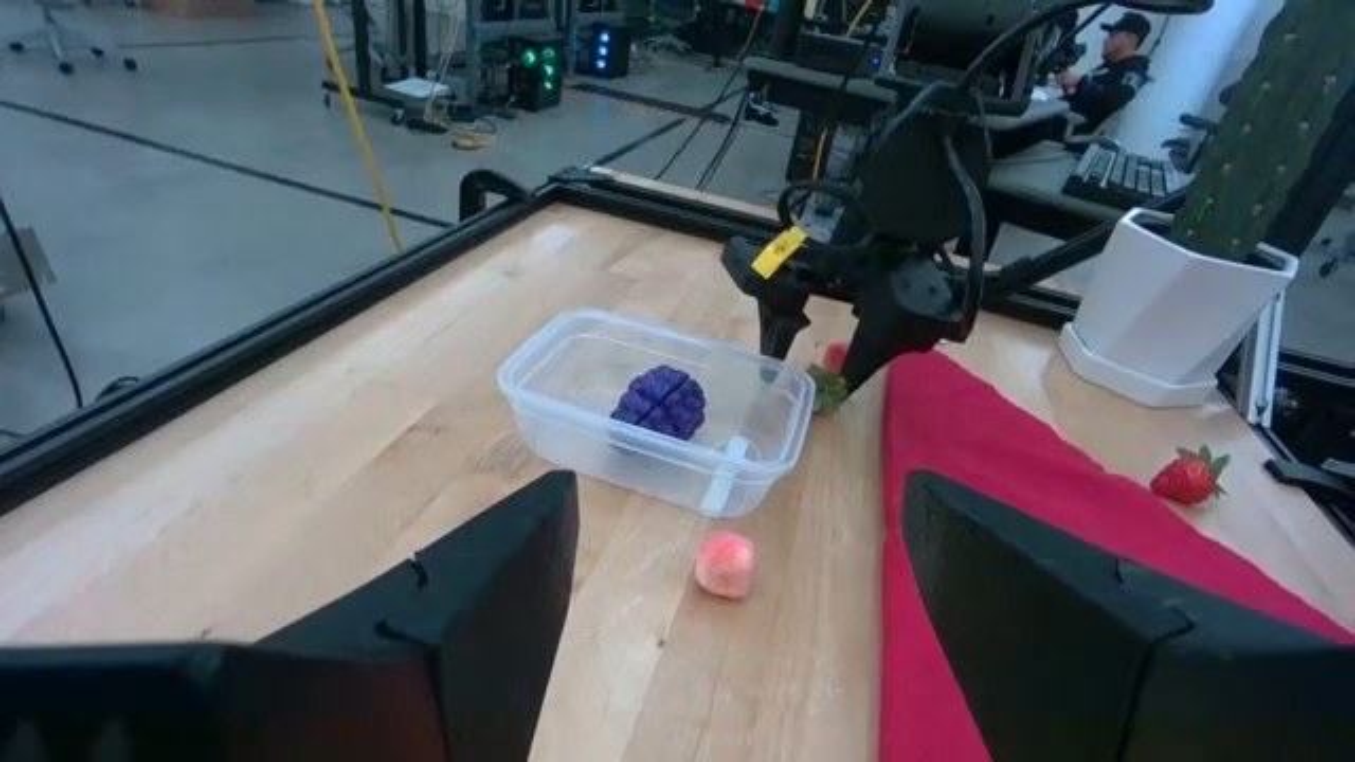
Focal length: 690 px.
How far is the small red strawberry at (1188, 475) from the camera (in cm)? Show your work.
Actual span ≈ 3.7 cm
Edge pixels: (1185, 504), (1192, 452)
Span in pixels = √((1192 − 1185)² + (504 − 452)²) = 52 px
Depth = focal length × actual span ÷ span in pixels = 690 × 3.7 ÷ 52 = 49.1 cm
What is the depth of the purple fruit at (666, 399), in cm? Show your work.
Actual span ≈ 4.8 cm
Edge pixels: (627, 388), (704, 411)
Span in pixels = √((704 − 627)² + (411 − 388)²) = 80 px
Depth = focal length × actual span ÷ span in pixels = 690 × 4.8 ÷ 80 = 41.4 cm
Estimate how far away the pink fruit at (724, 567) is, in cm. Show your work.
Actual span ≈ 3.0 cm
Edge pixels: (724, 532), (724, 595)
Span in pixels = 595 − 532 = 63 px
Depth = focal length × actual span ÷ span in pixels = 690 × 3.0 ÷ 63 = 32.9 cm
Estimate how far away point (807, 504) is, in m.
0.404
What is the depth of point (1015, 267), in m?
0.724
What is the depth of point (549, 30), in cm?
446.0
